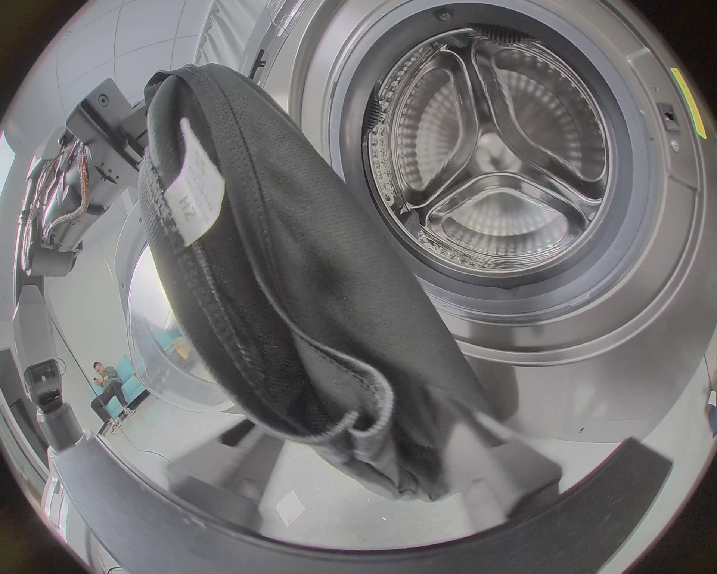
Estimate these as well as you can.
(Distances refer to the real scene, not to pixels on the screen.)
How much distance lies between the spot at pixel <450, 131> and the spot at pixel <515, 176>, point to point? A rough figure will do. Roughly 17 cm.
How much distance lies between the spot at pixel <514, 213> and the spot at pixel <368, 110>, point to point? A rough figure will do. Roughly 36 cm.
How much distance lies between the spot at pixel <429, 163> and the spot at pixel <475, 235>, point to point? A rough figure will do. Roughly 21 cm.
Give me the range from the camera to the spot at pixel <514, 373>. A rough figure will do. Roughly 20 cm.
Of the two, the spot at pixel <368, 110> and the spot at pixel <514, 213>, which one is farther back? The spot at pixel <514, 213>.
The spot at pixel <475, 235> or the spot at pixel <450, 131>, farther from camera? The spot at pixel <475, 235>.
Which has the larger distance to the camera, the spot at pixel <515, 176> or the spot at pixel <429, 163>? The spot at pixel <429, 163>.
